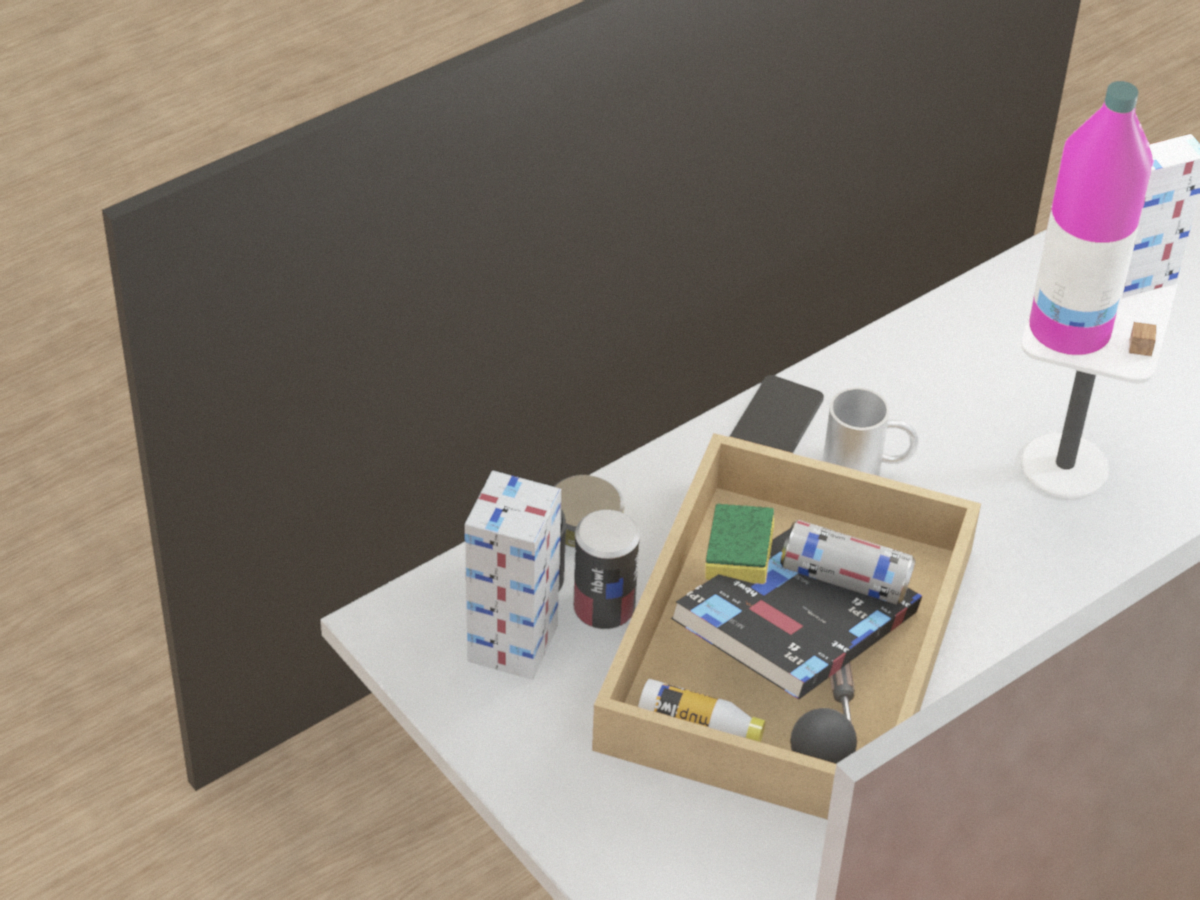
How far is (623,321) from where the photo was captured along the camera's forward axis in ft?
10.849

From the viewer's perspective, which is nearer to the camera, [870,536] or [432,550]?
[870,536]

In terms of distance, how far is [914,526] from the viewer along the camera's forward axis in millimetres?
2740

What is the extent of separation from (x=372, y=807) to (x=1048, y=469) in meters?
1.047

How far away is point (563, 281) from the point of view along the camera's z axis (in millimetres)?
3173

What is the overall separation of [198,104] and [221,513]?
1.491 meters

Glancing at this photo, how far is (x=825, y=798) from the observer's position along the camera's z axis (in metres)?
2.477

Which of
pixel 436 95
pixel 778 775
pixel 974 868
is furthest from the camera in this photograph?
pixel 436 95

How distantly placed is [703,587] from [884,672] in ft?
0.695

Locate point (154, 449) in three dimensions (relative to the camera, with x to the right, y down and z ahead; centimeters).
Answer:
(-50.7, -0.1, 288.1)

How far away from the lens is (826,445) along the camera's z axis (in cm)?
279.7

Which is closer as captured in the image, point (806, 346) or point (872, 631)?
point (872, 631)

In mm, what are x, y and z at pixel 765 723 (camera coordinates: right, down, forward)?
(167, 275, 2548)

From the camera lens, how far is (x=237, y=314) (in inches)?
111.49

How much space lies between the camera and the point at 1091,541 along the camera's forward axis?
108.94 inches

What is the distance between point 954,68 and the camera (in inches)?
135.24

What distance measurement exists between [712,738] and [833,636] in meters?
0.188
